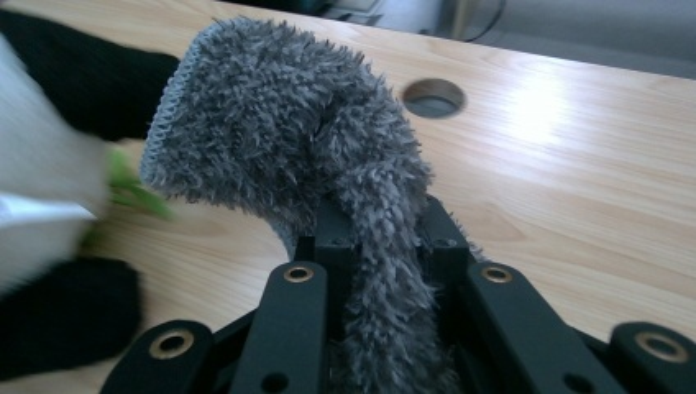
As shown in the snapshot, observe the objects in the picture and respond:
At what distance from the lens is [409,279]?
7.4 centimetres

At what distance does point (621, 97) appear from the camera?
0.864 feet

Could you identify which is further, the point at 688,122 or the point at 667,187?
the point at 688,122

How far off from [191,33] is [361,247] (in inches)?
14.61

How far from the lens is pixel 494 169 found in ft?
0.76

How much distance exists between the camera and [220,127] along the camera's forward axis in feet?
0.31

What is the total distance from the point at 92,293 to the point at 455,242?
173 mm

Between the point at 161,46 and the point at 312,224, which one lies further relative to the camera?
the point at 161,46

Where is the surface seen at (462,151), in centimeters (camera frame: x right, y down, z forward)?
(7.8, -3.0, 24.1)

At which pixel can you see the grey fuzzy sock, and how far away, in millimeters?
(304, 140), 94 millimeters

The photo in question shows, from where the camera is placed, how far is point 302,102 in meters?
0.09

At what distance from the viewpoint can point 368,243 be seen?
3.05 inches

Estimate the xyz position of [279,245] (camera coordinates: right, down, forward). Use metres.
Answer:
(-0.039, 0.028, 0.206)

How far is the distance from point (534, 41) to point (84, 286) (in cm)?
162.5

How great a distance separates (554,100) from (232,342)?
28.5 centimetres

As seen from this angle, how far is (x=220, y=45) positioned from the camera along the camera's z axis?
95 millimetres

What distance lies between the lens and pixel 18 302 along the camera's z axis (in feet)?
0.49

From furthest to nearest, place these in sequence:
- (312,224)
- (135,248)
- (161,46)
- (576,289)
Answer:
(161,46) → (135,248) → (576,289) → (312,224)
